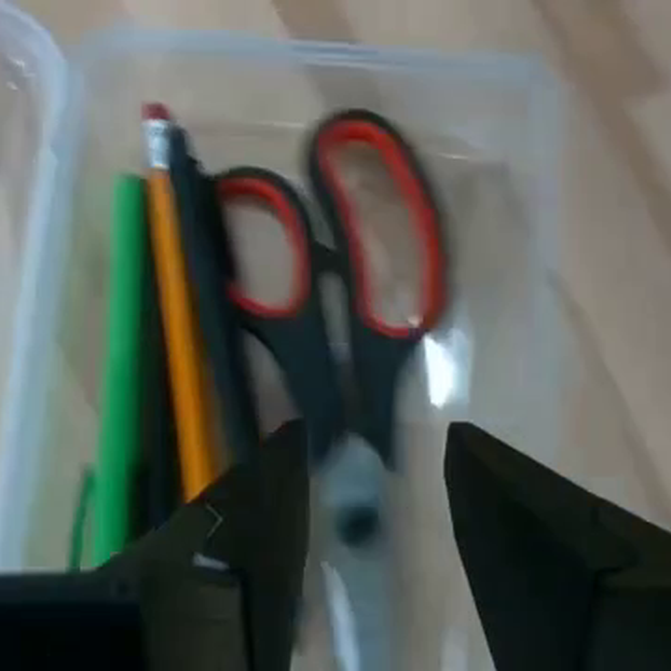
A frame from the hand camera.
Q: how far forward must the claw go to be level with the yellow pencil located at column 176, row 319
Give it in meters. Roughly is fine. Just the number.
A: 0.06
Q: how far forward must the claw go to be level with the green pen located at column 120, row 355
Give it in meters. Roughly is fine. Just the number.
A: 0.06
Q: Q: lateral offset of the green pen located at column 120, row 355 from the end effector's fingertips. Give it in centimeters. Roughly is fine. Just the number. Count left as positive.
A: +7
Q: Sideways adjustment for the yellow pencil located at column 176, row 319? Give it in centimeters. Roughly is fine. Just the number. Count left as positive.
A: +5
